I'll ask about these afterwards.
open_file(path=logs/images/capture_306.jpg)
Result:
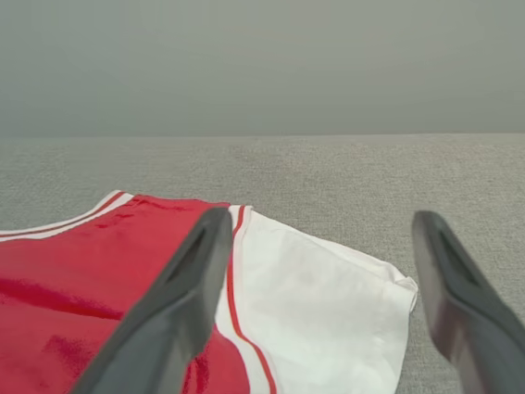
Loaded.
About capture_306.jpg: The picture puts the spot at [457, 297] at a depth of 3.1 inches.
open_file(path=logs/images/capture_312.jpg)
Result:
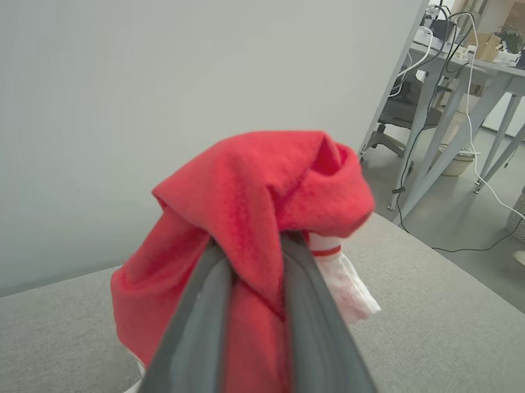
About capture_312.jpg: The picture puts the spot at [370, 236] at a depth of 22.2 inches.
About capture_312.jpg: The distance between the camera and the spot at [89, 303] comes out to 11.3 inches.
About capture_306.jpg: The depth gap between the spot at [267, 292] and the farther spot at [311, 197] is 3.0 inches.
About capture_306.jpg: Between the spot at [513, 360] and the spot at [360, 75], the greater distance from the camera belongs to the spot at [360, 75].
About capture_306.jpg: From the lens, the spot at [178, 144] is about 15.6 inches away.
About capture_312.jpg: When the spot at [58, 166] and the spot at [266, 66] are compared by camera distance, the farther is the spot at [266, 66].
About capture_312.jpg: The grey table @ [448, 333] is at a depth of 15.5 inches.
